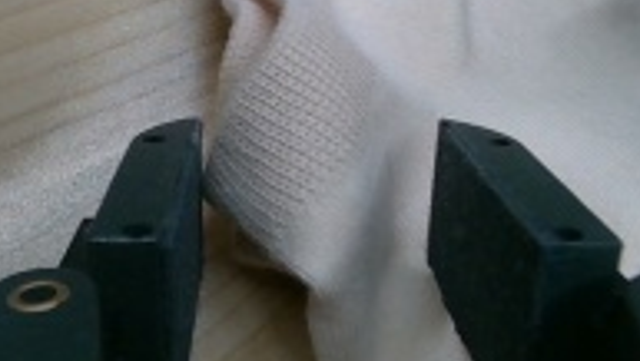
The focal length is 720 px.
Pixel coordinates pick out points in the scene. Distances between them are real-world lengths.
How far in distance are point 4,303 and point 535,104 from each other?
0.096 metres

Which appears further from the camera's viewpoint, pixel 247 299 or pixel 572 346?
pixel 247 299

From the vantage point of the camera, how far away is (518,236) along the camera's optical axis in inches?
2.94

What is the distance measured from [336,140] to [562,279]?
40 millimetres

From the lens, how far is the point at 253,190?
3.80 inches

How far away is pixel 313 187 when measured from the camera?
0.324ft

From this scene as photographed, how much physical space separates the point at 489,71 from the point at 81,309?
0.089 metres

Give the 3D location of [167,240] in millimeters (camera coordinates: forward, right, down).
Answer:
(70, -15, 6)

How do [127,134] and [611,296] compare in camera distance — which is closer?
[611,296]

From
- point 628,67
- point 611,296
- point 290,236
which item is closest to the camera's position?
point 611,296

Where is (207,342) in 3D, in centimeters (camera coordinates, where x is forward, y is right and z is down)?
(10.4, -1.6, 2.3)

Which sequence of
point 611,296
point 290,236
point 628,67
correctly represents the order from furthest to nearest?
point 628,67 > point 290,236 > point 611,296

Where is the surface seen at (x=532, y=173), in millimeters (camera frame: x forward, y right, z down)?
(83, 23, -1)

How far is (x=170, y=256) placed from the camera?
0.070 meters

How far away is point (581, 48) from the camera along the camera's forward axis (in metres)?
0.143

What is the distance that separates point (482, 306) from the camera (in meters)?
0.082

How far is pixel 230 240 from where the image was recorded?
3.93 inches

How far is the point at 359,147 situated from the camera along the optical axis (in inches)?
4.08

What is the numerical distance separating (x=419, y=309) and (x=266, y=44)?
0.144 feet

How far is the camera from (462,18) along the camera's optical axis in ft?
0.428

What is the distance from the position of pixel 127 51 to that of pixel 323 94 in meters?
0.040

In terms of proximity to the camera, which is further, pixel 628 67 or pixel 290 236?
pixel 628 67
